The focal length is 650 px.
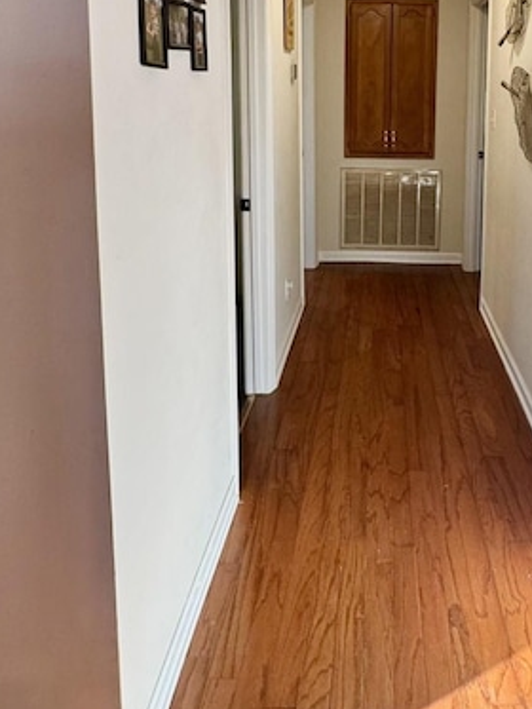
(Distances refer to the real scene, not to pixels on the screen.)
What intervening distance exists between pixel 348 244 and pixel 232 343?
3026 millimetres

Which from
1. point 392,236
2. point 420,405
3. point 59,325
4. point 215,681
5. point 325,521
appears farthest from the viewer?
point 392,236

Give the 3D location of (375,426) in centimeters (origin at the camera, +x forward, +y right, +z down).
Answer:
(282, 47, 26)

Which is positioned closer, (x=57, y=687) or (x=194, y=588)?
(x=57, y=687)

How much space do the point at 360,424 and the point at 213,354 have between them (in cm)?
100

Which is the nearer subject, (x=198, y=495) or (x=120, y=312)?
(x=120, y=312)

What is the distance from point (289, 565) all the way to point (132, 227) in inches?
48.8

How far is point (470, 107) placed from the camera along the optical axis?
4.38 metres

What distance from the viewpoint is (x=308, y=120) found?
421cm

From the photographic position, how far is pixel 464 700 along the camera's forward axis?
171cm

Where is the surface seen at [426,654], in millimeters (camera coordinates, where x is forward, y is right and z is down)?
(1830, 422, 707)

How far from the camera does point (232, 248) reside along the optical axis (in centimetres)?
222

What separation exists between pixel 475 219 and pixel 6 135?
161 inches

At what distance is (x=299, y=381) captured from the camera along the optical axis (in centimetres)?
325

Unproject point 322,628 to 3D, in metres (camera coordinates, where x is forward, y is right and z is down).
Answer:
(1.95, 0.17, 0.67)

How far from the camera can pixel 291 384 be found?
10.6 ft

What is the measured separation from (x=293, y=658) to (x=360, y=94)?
3.88 m

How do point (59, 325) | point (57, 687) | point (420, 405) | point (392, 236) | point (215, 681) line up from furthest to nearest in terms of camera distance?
point (392, 236)
point (420, 405)
point (215, 681)
point (57, 687)
point (59, 325)

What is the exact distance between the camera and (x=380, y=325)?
3.84 meters

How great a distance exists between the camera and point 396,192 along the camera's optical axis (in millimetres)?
4865

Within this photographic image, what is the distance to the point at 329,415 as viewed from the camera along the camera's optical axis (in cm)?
293

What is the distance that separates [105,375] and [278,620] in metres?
1.01

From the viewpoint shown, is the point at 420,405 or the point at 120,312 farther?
the point at 420,405
